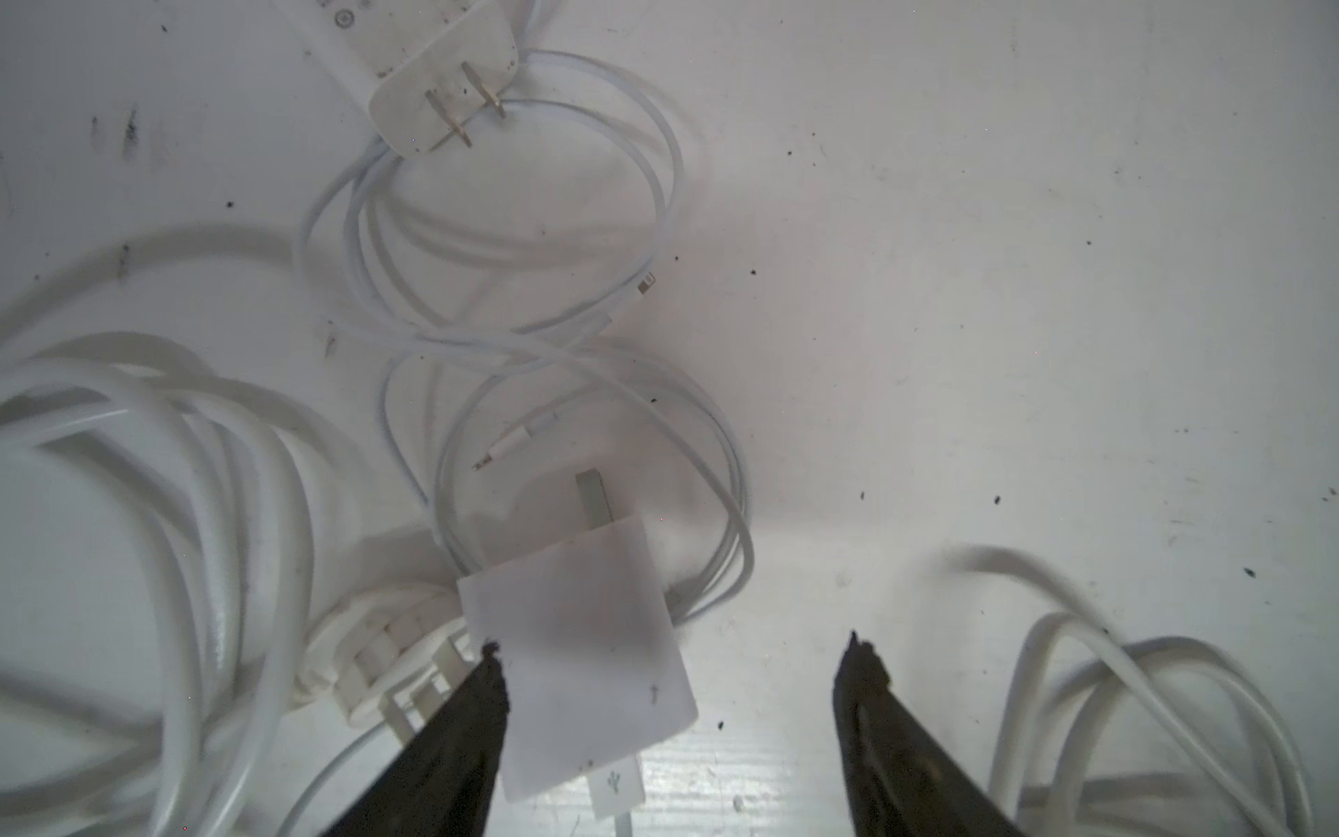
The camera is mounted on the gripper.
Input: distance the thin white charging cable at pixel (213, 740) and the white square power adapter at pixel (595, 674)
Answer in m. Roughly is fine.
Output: 0.12 meters
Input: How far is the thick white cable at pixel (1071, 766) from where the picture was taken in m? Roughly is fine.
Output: 0.16 meters
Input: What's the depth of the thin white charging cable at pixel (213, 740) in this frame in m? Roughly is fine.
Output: 0.13 meters
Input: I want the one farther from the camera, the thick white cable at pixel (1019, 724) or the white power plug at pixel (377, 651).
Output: the thick white cable
